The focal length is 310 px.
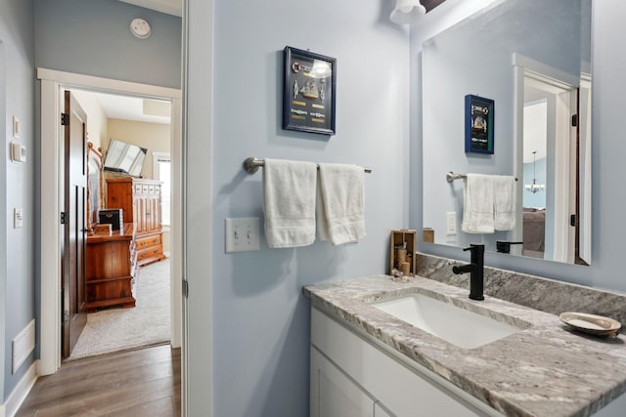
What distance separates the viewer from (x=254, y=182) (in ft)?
3.95

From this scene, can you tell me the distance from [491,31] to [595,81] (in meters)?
0.45

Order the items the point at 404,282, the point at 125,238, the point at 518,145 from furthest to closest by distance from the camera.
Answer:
the point at 125,238, the point at 404,282, the point at 518,145

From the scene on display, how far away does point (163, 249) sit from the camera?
6.56 m

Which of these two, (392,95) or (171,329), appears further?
(171,329)

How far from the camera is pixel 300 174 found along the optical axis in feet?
3.86

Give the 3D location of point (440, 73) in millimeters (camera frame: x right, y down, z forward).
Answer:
(588, -622, 1438)

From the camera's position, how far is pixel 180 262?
107 inches

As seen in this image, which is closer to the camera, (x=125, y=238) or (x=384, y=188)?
(x=384, y=188)

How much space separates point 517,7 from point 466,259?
97 cm

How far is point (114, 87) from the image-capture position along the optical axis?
240cm

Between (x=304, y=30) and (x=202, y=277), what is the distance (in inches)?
41.8

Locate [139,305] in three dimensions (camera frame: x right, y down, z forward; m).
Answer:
(-2.00, 1.11, 3.59)

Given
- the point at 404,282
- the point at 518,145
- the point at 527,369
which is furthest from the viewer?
the point at 404,282

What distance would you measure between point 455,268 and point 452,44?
3.23ft

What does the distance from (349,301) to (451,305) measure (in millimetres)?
392

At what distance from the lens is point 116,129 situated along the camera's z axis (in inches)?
237

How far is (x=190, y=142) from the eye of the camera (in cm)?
107

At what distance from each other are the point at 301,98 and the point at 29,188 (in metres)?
2.04

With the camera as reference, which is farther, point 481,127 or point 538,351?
point 481,127

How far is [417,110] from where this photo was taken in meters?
1.54

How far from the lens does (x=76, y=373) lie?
7.32 feet

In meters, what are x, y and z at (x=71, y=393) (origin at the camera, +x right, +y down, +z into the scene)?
(-1.55, 1.19, 2.01)
